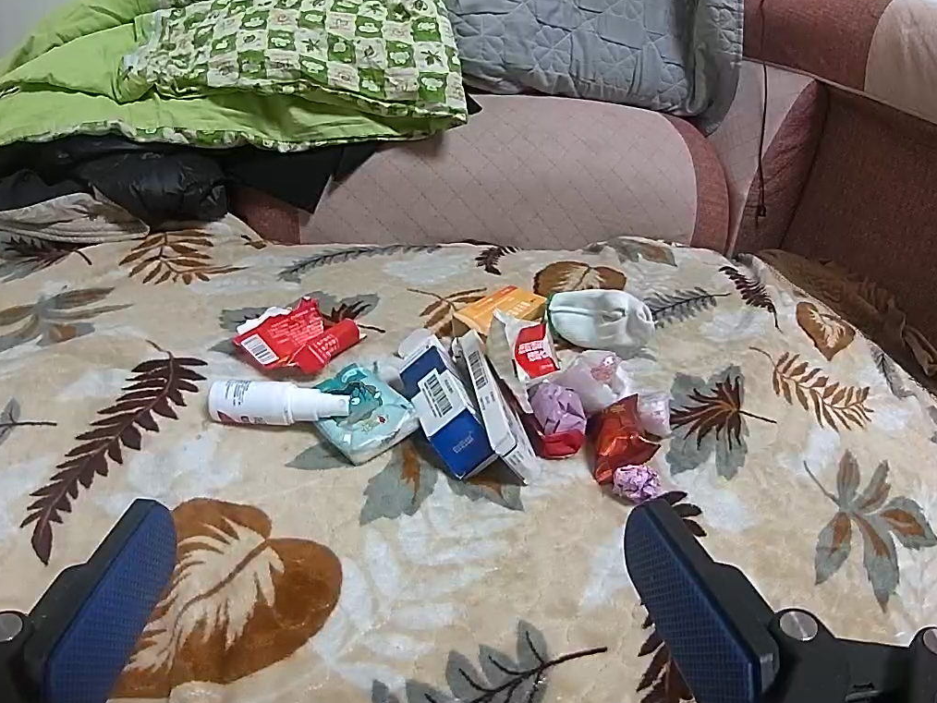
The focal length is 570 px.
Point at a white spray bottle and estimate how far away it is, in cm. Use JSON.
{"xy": [266, 401], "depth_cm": 38.1}
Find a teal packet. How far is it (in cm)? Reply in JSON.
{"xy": [368, 413], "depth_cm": 38.6}
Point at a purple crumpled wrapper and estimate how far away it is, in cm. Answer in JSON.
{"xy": [636, 482], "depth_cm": 34.2}
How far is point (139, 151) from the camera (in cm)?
62.8
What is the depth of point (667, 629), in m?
0.09
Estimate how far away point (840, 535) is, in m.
0.31
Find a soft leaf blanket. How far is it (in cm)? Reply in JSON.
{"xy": [312, 653], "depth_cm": 23.9}
